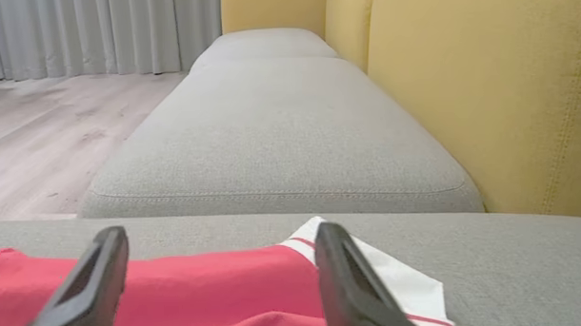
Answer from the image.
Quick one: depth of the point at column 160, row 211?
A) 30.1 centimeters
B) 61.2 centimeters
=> B
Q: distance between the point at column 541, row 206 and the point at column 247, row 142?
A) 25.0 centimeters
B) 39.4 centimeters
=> B
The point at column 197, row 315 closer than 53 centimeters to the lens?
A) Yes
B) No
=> A
